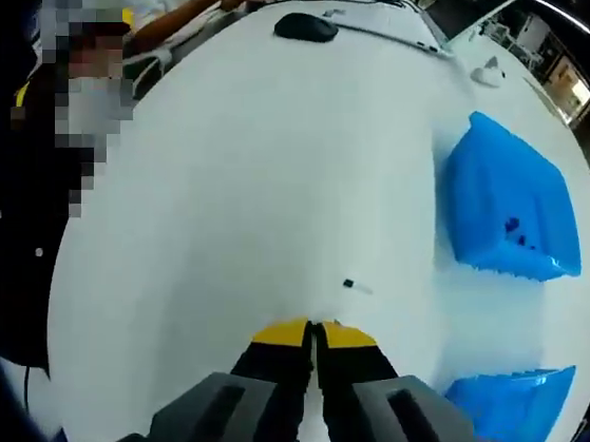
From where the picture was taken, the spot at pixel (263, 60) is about 22.0 centimetres away.
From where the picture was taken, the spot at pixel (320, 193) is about 15.1 centimetres away.
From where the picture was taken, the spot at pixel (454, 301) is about 12.0 centimetres away.
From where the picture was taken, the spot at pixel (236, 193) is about 15.3 centimetres away.
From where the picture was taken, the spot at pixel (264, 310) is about 12.4 centimetres away.
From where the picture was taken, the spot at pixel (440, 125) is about 18.1 centimetres away.
